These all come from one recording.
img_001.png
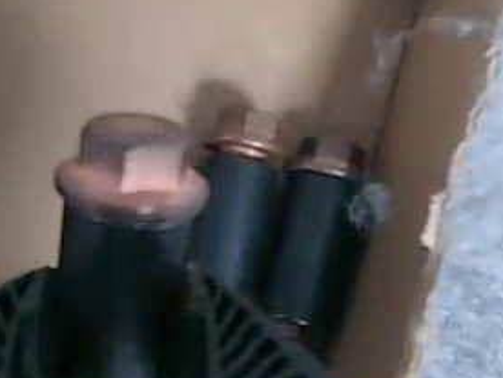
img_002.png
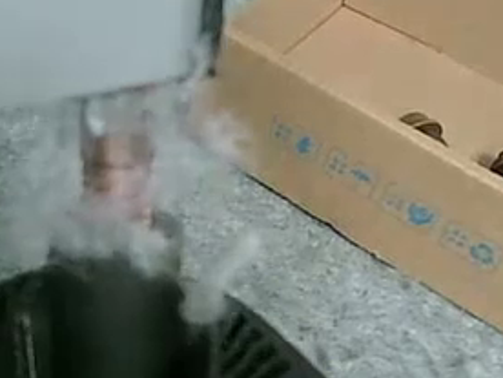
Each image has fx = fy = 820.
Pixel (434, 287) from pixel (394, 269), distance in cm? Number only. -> 1.4
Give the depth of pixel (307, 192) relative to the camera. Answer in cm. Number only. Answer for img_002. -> 29.4
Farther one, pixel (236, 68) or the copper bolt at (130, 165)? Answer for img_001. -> pixel (236, 68)
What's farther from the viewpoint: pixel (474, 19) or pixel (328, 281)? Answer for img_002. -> pixel (474, 19)
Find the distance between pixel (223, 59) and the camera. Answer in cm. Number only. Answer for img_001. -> 21.3
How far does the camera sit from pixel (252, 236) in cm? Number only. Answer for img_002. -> 28.5
